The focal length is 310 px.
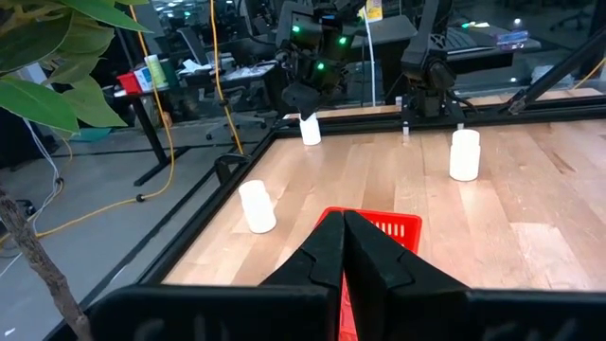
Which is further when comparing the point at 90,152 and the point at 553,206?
the point at 90,152

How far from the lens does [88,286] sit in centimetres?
171.5

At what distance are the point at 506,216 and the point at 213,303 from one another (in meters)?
0.453

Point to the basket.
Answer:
[382,224]

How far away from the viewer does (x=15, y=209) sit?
158 millimetres

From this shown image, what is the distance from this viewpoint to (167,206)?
2.368 meters

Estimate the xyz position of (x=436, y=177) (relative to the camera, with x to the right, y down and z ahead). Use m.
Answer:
(0.216, 0.007, 0.502)

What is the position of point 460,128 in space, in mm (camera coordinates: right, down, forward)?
(317, -92, 623)

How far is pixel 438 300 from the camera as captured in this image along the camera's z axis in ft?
0.131

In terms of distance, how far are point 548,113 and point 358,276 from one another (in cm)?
70.0

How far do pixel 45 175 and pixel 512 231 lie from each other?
4.481 metres

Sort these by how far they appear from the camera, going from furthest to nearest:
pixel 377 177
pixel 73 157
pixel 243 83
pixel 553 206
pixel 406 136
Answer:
1. pixel 73 157
2. pixel 243 83
3. pixel 406 136
4. pixel 377 177
5. pixel 553 206

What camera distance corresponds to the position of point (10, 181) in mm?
3516

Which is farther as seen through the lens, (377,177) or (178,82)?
(178,82)

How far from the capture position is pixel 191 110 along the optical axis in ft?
11.967

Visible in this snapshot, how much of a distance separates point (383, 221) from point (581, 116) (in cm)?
51.3

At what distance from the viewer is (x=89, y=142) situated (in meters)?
4.297

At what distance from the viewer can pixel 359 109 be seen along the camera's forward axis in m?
0.839
